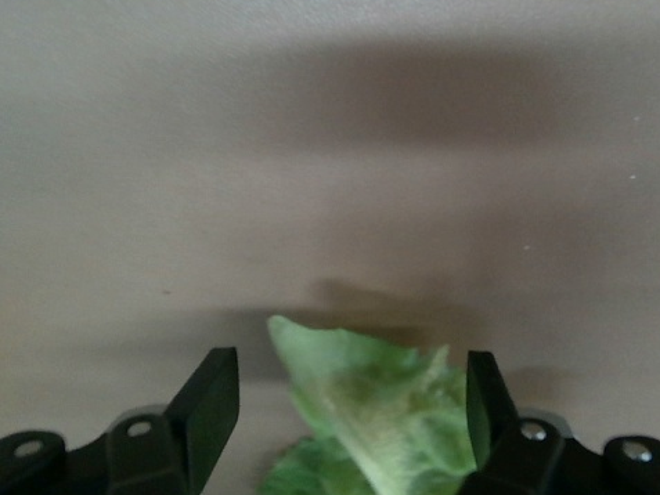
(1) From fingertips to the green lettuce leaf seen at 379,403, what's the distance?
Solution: 0.016 m
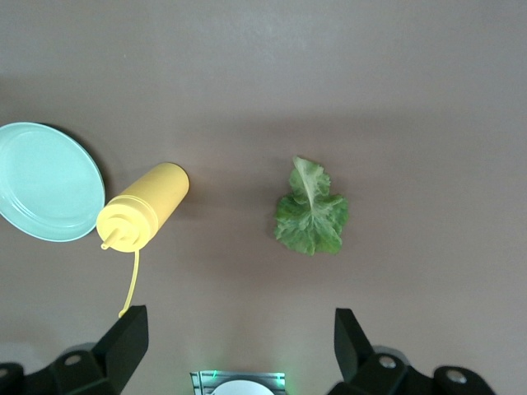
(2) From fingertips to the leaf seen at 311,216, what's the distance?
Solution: 0.340 m
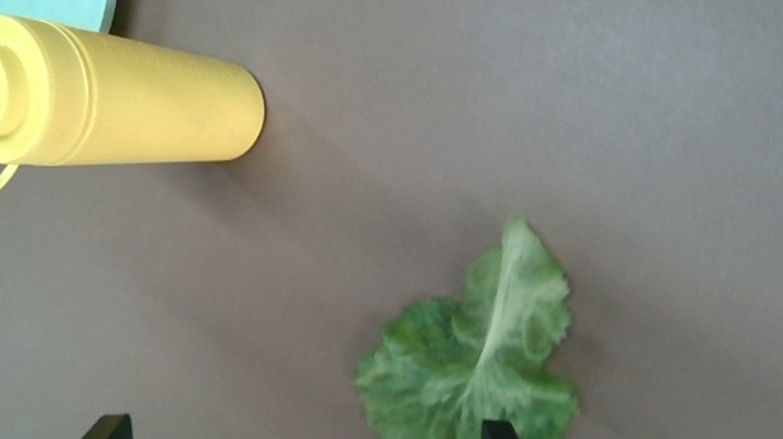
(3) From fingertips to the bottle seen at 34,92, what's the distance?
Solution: 0.173 m
